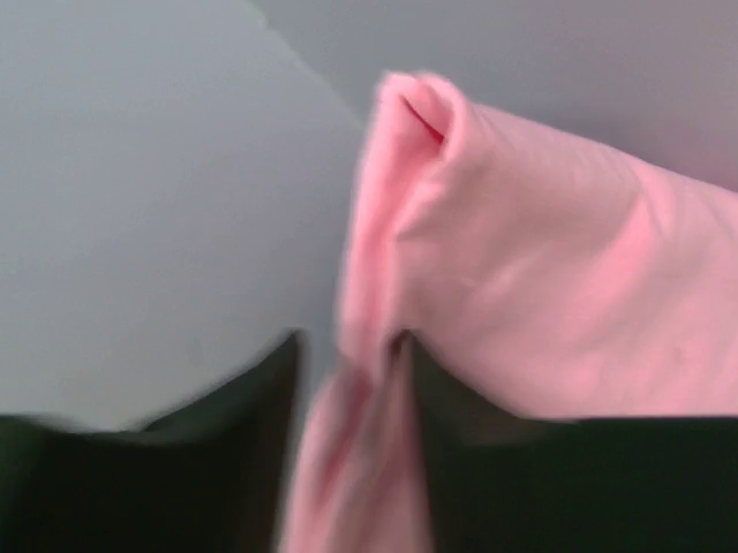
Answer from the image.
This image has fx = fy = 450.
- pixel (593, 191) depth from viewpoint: 184 mm.
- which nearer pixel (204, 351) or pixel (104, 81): Pixel (104, 81).
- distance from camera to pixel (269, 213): 285 mm.
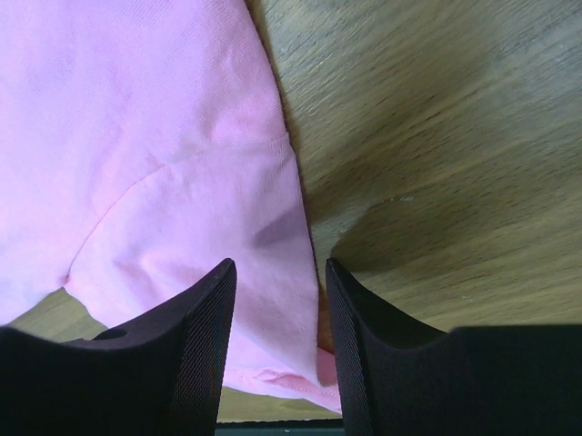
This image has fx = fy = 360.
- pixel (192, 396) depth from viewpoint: 87 mm.
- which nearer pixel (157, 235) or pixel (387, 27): Pixel (387, 27).
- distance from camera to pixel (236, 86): 118 mm.
